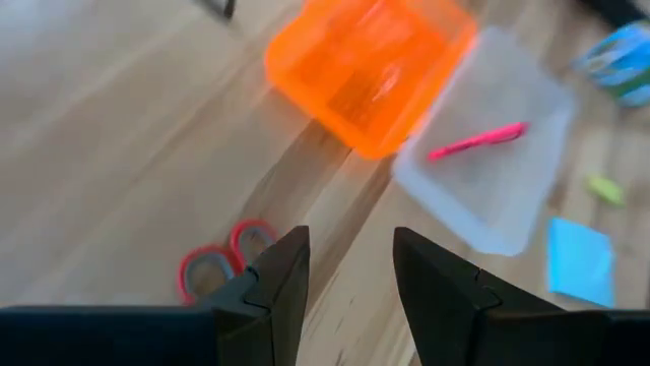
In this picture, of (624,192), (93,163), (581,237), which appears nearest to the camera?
(93,163)

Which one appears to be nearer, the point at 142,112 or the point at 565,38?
the point at 142,112

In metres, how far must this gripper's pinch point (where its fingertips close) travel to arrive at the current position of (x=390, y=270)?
0.18

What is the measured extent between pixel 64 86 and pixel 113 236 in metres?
0.12

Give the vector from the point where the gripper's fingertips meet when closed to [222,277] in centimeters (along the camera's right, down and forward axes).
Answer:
(-8.3, 4.5, 12.1)

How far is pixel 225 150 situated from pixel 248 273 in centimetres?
20.2

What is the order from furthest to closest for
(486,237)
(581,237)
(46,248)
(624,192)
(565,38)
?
(565,38) > (624,192) > (581,237) > (486,237) > (46,248)

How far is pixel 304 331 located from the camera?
0.777 feet

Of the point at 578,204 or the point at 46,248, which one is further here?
the point at 578,204

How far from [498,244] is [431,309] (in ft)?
0.91

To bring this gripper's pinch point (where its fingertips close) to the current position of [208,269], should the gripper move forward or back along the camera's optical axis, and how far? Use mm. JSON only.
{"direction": "forward", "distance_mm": 120}

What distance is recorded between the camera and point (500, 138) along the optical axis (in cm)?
34.6

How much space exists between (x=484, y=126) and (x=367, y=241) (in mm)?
193

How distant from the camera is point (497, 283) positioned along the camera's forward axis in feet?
0.22

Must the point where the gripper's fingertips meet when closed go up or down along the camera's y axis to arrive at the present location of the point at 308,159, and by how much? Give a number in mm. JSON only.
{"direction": "up", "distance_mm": 42}

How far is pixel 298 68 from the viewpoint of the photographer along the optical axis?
0.980 feet

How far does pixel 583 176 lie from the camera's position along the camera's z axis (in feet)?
1.27

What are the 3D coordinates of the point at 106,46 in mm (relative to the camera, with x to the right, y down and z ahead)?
(-170, -108, 250)

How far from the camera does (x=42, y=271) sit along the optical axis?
0.20 m

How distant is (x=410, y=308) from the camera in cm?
8.9

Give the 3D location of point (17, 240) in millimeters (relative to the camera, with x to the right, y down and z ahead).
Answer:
(-190, 33, 200)

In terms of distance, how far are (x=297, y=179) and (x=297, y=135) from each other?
0.129 ft

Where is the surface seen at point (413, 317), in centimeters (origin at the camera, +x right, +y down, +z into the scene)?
(2.3, 3.5, 8.7)

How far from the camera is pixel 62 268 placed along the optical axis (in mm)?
203

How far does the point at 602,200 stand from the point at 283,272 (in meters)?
0.46

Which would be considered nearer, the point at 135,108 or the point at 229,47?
the point at 135,108

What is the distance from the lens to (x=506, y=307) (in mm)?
58
